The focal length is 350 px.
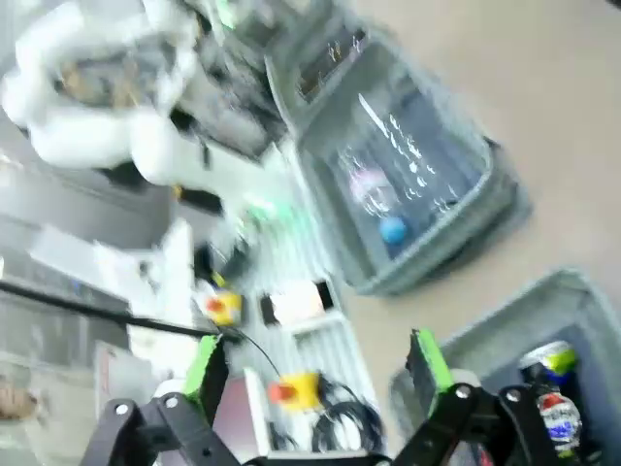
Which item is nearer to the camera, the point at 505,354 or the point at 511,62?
the point at 505,354

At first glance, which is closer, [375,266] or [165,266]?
[375,266]

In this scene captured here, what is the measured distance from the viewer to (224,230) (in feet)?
3.671

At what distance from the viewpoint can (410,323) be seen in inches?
16.13

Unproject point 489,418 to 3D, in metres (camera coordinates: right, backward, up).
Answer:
(0.054, -0.087, -0.055)

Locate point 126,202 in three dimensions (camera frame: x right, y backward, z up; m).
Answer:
(-1.676, -2.870, 0.335)

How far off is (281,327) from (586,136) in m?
0.595

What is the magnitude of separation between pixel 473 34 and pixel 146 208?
3153 millimetres

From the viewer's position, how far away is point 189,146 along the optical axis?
74.4cm

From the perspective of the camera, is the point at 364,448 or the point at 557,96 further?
the point at 364,448

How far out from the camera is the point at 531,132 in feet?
1.139

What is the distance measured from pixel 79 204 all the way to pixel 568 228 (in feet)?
10.179

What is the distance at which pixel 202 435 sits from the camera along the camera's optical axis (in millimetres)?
82

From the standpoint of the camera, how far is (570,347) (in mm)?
257

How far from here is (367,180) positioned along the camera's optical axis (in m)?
0.454

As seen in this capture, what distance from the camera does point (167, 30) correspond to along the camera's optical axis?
2.136ft

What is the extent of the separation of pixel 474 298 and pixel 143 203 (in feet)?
10.570

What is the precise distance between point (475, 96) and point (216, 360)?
46.0 cm

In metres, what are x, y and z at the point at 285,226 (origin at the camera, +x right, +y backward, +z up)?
(-0.064, -0.883, 0.032)

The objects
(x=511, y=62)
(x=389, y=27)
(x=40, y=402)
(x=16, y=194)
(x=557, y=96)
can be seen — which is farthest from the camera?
(x=16, y=194)

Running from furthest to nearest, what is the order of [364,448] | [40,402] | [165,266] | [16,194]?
[16,194]
[40,402]
[165,266]
[364,448]

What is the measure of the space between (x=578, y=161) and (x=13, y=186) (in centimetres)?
311.2

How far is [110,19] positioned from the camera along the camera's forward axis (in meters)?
0.583
